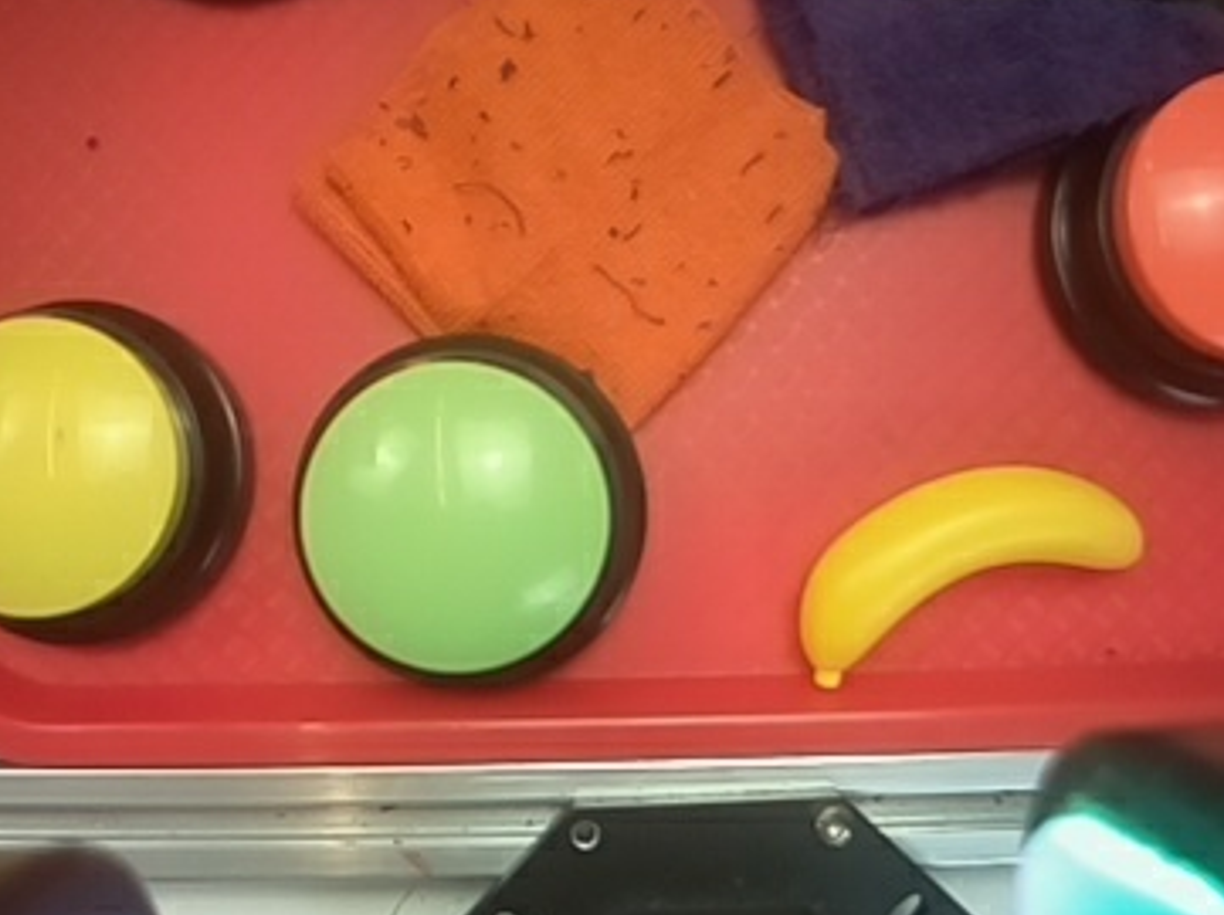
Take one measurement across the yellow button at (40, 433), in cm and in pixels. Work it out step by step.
True span ≈ 7.0 cm
Endpoints: (40, 316), (40, 618)
Span in the image = 618 − 316 = 302 px
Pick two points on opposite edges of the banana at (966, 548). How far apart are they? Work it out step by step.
True span ≈ 8.0 cm
Endpoints: (802, 616), (1107, 492)
Span in the image = √((1107 − 802)² + (616 − 492)²) = 329 px
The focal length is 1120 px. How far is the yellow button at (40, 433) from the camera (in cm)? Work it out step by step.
Depth = focal length × true span / span in the image = 1120 × 7.0 / 302 = 26.0 cm
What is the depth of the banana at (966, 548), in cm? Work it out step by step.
Depth = focal length × true span / span in the image = 1120 × 8.0 / 329 = 27.2 cm
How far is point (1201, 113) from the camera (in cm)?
25.7
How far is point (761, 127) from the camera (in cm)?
27.4
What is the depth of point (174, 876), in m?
0.28
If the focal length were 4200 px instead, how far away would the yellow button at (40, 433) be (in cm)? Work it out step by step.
Depth = focal length × true span / span in the image = 4200 × 7.0 / 302 = 97.4 cm
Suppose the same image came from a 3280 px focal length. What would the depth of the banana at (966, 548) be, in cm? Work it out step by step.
Depth = focal length × true span / span in the image = 3280 × 8.0 / 329 = 79.8 cm
